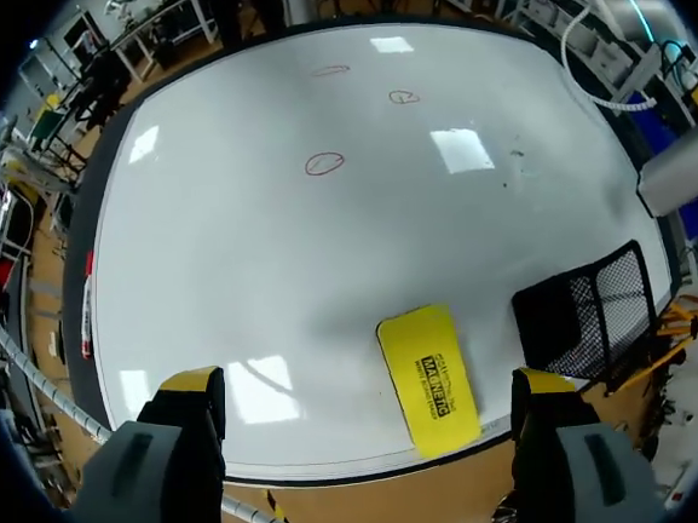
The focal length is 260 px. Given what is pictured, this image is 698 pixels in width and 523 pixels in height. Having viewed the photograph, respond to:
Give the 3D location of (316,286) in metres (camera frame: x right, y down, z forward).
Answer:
(-0.025, 0.019, 0.196)

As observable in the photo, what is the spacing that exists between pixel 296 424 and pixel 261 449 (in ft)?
0.15

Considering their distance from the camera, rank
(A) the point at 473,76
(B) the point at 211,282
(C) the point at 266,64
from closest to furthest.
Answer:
1. (B) the point at 211,282
2. (A) the point at 473,76
3. (C) the point at 266,64

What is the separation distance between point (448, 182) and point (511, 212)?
0.221ft

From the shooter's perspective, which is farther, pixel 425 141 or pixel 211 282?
pixel 425 141

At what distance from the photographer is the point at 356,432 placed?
166mm

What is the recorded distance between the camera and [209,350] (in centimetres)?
18.8

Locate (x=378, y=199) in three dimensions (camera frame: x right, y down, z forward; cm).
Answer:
(2.4, -5.3, 21.1)

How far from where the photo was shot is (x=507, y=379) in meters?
0.17

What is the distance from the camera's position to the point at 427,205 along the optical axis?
20.7 cm

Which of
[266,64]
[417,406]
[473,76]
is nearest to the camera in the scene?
[417,406]

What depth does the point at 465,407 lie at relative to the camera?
141 mm

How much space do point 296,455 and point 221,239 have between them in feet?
0.65

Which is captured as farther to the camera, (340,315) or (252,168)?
(252,168)

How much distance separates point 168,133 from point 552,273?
49.7cm

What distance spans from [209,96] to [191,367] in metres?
0.35

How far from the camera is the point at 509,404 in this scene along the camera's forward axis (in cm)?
16.0

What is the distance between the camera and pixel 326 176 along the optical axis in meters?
0.22

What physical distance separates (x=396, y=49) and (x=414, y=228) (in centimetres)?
29.4

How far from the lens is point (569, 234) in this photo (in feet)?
0.63

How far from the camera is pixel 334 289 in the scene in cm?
19.4

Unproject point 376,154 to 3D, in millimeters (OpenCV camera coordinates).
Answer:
(25, -100, 223)

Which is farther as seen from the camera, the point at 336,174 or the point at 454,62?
the point at 454,62
